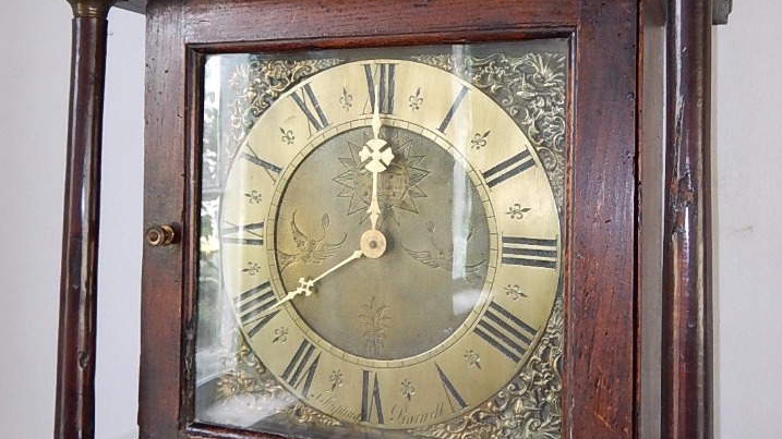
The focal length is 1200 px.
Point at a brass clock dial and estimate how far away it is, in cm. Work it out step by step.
Location: (388, 241)
Endpoints: (368, 428), (407, 55)
Span in the image = √((407 − 368)² + (428 − 55)²) = 375 px
True span ≈ 23.9 cm
Depth = focal length × true span / span in the image = 1200 × 23.9 / 375 = 76.5 cm
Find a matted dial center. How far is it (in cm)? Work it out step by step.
Location: (395, 253)
Endpoints: (352, 129), (411, 356)
Span in the image = √((411 − 352)² + (356 − 129)²) = 235 px
True span ≈ 15.0 cm
Depth = focal length × true span / span in the image = 1200 × 15.0 / 235 = 76.6 cm
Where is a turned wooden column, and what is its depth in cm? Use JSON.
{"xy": [687, 290], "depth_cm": 67.6}
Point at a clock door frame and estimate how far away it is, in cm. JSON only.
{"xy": [587, 276], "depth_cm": 70.9}
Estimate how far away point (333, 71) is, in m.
0.79
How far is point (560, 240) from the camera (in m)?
0.72
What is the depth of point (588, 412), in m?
0.71
